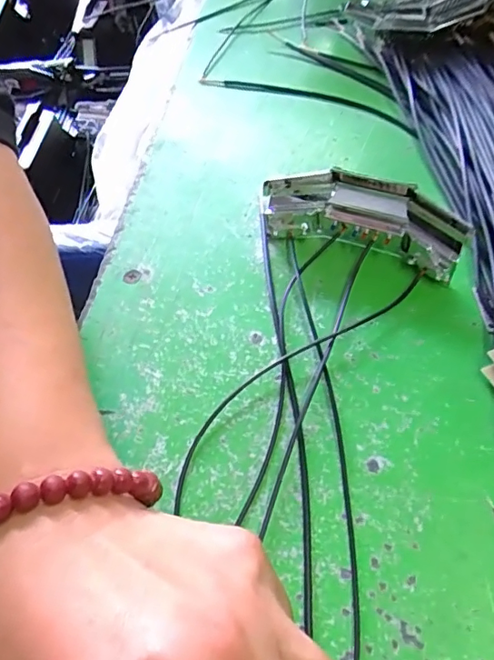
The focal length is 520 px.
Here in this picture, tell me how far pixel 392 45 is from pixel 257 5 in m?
0.131

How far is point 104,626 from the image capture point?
125 mm

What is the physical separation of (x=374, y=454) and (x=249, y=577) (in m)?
0.078

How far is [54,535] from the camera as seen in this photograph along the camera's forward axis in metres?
0.148

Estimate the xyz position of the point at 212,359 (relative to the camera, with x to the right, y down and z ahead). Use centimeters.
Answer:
(-1.6, 1.3, 23.7)

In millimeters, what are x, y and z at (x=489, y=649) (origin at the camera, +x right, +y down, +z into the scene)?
(76, 100, 163)

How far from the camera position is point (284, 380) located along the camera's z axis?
225mm

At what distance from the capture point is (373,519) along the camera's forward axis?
189 mm

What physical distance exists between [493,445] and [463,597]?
5.8 centimetres

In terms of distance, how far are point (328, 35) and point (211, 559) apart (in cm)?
40.6

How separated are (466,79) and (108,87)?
0.381 m

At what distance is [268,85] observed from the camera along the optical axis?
1.193ft

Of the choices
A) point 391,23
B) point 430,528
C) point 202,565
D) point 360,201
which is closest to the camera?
point 202,565

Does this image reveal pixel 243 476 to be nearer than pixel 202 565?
No

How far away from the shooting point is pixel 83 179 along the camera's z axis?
22.37 inches

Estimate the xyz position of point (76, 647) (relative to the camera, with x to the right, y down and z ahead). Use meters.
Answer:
(-0.040, 0.074, 0.121)

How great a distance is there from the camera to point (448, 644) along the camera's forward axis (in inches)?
6.49

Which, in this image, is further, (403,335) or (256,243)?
(256,243)

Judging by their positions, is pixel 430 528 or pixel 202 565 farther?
pixel 430 528

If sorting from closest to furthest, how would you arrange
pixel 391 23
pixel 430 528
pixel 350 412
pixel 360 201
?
pixel 430 528, pixel 350 412, pixel 360 201, pixel 391 23

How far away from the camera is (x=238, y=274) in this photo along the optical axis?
0.265 meters

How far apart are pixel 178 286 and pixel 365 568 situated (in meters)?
0.154

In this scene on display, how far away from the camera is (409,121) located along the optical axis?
321mm
